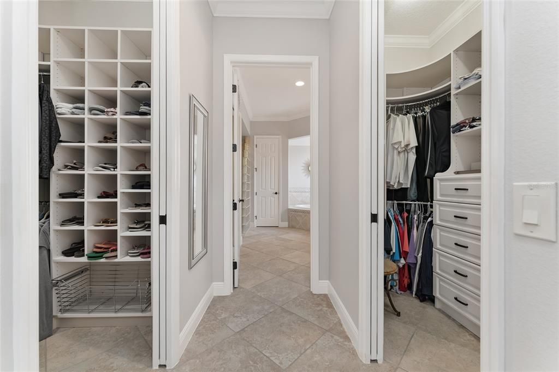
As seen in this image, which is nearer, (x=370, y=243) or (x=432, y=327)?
(x=370, y=243)

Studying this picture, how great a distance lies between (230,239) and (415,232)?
6.13 feet

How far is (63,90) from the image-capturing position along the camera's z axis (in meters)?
1.80

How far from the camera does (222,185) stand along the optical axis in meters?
2.28

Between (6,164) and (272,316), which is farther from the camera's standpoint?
(272,316)

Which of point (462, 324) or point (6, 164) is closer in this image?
point (6, 164)

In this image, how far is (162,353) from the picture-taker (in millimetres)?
1385

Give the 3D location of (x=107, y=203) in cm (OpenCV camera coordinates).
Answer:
(-156, 16, 203)

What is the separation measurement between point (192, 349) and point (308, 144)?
21.9 feet

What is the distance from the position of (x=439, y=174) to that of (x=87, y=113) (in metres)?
3.04

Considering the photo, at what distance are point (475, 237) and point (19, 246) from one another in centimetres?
239

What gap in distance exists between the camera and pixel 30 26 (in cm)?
54

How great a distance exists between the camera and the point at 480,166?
1.93m

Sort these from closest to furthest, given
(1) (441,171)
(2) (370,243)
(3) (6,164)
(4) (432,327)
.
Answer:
(3) (6,164) < (2) (370,243) < (4) (432,327) < (1) (441,171)

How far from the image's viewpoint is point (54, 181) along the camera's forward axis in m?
1.78

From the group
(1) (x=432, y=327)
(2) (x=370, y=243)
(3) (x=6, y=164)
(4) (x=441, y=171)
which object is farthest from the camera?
(4) (x=441, y=171)

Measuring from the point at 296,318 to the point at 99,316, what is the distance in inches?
62.4

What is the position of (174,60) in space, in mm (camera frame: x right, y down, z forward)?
(-652, -777, 1390)

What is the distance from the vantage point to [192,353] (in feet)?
4.91

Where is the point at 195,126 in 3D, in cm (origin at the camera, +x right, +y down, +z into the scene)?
(-68, -48, 181)

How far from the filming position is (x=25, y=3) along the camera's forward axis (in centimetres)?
52

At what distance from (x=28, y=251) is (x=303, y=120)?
566cm

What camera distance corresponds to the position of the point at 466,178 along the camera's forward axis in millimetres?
1771
